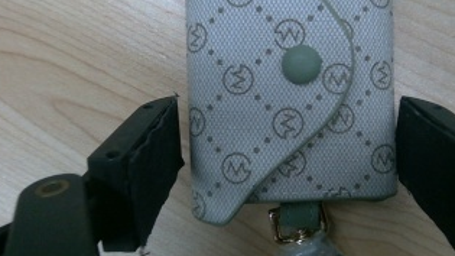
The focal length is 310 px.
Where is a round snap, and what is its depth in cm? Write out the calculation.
Position in the image: (302, 64)
Opposite edges: (282, 65), (321, 65)
Size in pixels = 321 − 282 = 39 px
True size ≈ 1.0 cm
Depth = focal length × true size / size in pixels = 310 × 1.0 / 39 = 7.9 cm
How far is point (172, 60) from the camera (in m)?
0.113
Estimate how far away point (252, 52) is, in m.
0.078
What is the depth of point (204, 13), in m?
0.080
